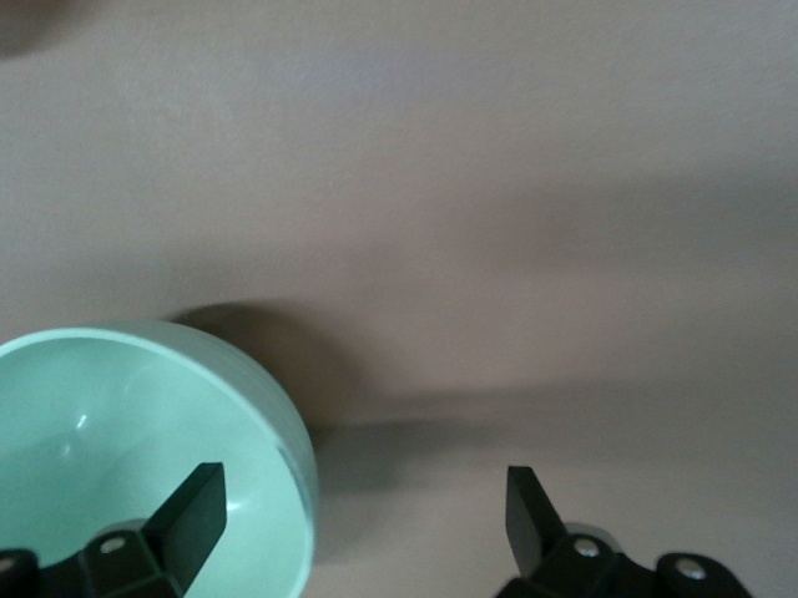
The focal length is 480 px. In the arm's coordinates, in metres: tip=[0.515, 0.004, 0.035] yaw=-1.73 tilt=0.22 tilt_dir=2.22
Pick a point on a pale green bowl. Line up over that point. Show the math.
Pale green bowl: at (115, 410)
Where the gripper would land: (392, 409)
Error right in the image: about -0.124 m
Error up in the image: about -0.004 m
Image right, in the arm's axes = (cos(yaw), sin(yaw)) = (cos(-1.73), sin(-1.73)) = (-0.159, -0.987)
Image up, in the arm's axes = (-sin(yaw), cos(yaw)) = (0.987, -0.159)
Move = error right * image right + error up * image up = -0.124 * (-0.159, -0.987) + (-0.004) * (0.987, -0.159) = (0.016, 0.123) m
New position = tip + move = (0.515, 0.004) + (0.016, 0.123) = (0.531, 0.127) m
Distance to move = sqrt(0.016^2 + 0.123^2) = 0.124 m
Lined up before the move (within 0.02 m)? 0.124 >= 0.02, so no
